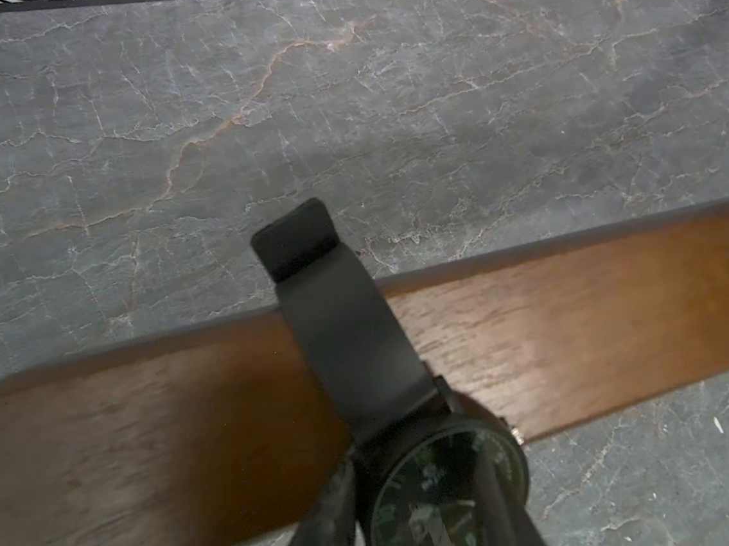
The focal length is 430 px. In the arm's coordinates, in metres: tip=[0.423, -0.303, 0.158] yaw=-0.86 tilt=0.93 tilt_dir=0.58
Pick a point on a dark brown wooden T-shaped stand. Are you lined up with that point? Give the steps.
Dark brown wooden T-shaped stand: pixel (122, 461)
Where the gripper would land if lowered vertically: (413, 480)
Error right in the picture ≈ -0.058 m
Error up in the picture ≈ 0.003 m
Picture right, in the arm's axes = (cos(yaw), sin(yaw)) = (cos(-0.86), sin(-0.86)) = (0.652, -0.758)
Picture up, in the arm's axes = (-sin(yaw), cos(yaw)) = (0.758, 0.652)
Move = error right * picture right + error up * picture up = -0.058 * (0.652, -0.758) + 0.003 * (0.758, 0.652) = (-0.036, 0.046) m
Target = tip + move = (0.423, -0.303) + (-0.036, 0.046) = (0.387, -0.257) m
Distance to move = sqrt((-0.036)^2 + 0.046^2) = 0.058 m
Lined up (within 0.02 m)? 0.058 >= 0.02, so no
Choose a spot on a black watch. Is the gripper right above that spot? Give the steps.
Black watch: pixel (422, 432)
Where the gripper would land if lowered vertically: (413, 480)
Error right in the picture ≈ -0.001 m
Error up in the picture ≈ 0.008 m
Picture right, in the arm's axes = (cos(yaw), sin(yaw)) = (cos(-0.86), sin(-0.86)) = (0.652, -0.758)
Picture up, in the arm's axes = (-sin(yaw), cos(yaw)) = (0.758, 0.652)
Move = error right * picture right + error up * picture up = -0.001 * (0.652, -0.758) + 0.008 * (0.758, 0.652) = (0.005, 0.006) m
Target = tip + move = (0.423, -0.303) + (0.005, 0.006) = (0.428, -0.297) m
Distance to move = sqrt(0.005^2 + 0.006^2) = 0.008 m
Lined up (within 0.02 m)? 0.008 < 0.02, so yes
